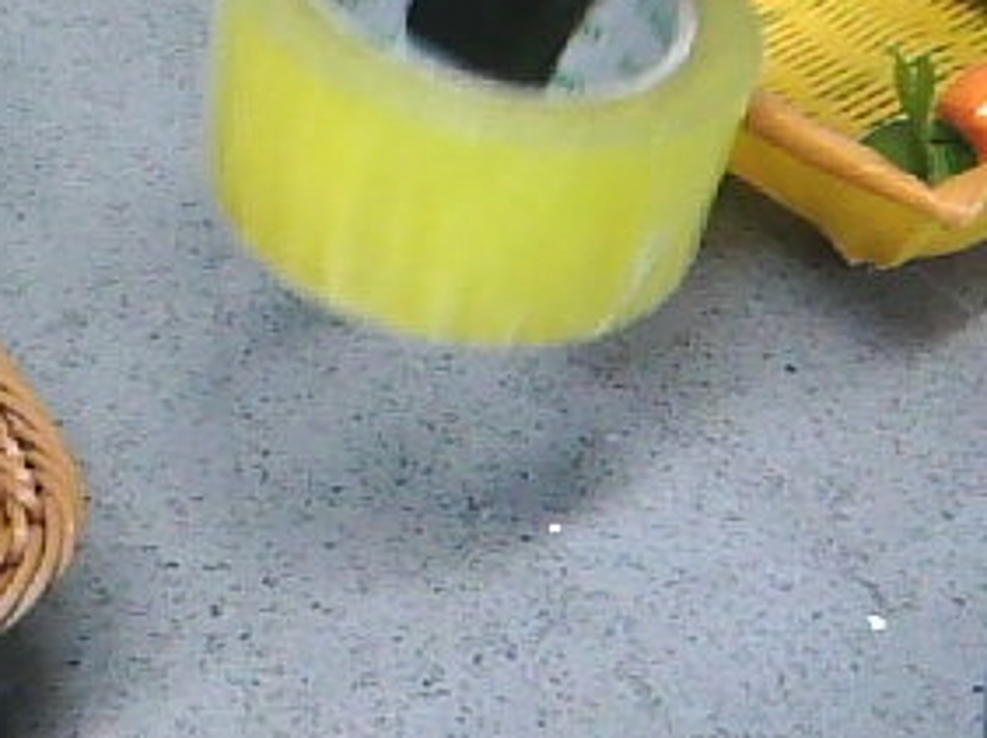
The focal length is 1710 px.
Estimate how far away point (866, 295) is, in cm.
49.8
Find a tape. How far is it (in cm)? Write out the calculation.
Pixel: (442, 201)
Opposite edges: (219, 30), (711, 191)
Size in pixels = √((711 − 219)² + (191 − 30)²) = 518 px
True size ≈ 10.0 cm
Distance = focal length × true size / size in pixels = 1710 × 10.0 / 518 = 33.0 cm
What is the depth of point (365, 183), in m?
0.31
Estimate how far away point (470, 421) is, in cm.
44.9
